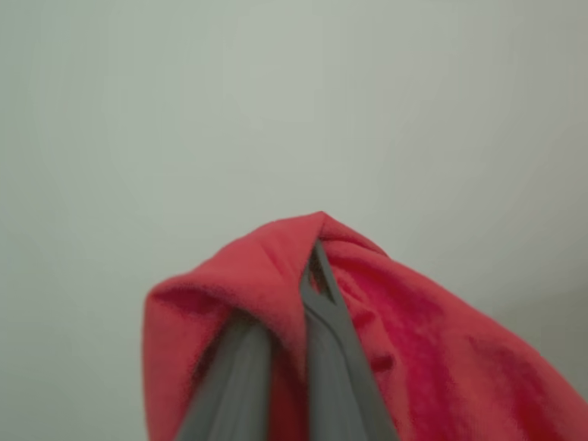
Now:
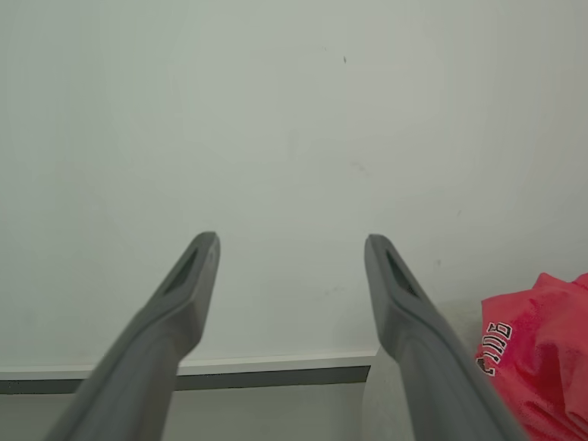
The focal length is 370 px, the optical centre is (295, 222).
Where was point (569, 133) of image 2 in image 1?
[438, 194]
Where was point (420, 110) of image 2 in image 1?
[318, 199]
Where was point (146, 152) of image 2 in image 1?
[96, 275]
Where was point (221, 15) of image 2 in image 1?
[145, 157]
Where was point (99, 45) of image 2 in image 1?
[45, 196]
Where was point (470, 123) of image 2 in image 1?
[359, 201]
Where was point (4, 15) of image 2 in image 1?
out of view
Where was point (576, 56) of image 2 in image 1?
[424, 138]
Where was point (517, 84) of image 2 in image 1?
[387, 166]
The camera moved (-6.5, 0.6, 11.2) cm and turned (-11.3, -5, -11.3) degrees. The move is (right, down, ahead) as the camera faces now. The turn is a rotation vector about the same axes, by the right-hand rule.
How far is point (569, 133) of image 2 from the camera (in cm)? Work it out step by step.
Match in image 1: (438, 194)
Lens distortion: too large to triangulate
Estimated depth ≈ 55.2 cm
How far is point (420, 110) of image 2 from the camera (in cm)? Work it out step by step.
Match in image 1: (318, 199)
Lens distortion: small
Without the rotation = (318, 199) rotated by (11.3, 5, 11.3) degrees = (363, 132)
Disparity in x = 363 - 420 = -57 px
Pixels from centre = 363 - 295 = 68 px
Depth = (focal length * move right - pixels from centre * move ahead) / disparity = (370 * (-6.5) - 68 * 11.2) / (-57) = (-2405 - 761.6) / (-57) = -3166.6 / (-57) = 55.6 cm
